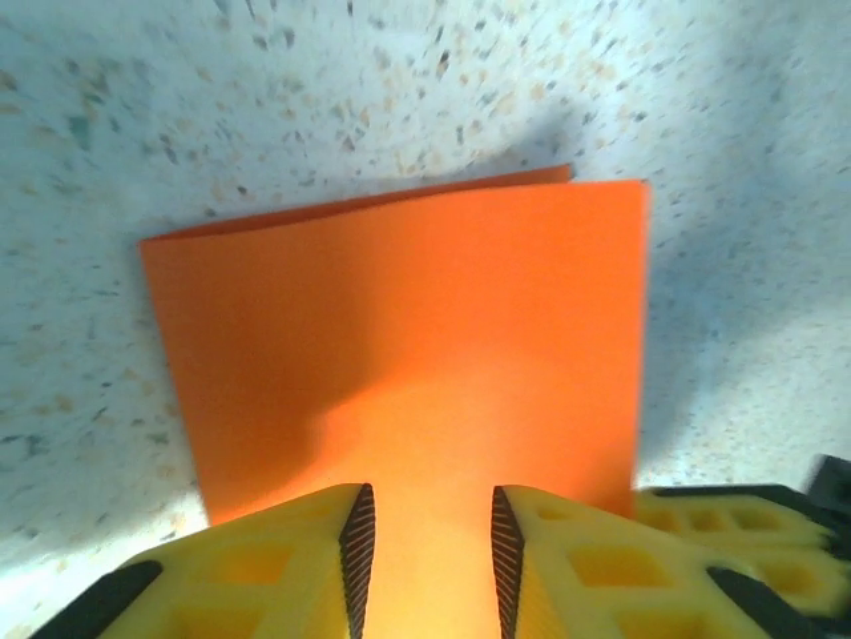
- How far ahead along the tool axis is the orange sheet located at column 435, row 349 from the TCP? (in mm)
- About 27 mm.
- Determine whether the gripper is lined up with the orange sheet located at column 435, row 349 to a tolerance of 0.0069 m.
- No.
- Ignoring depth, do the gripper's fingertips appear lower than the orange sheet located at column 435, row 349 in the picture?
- Yes.
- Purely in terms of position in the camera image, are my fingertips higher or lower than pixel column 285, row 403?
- Lower.
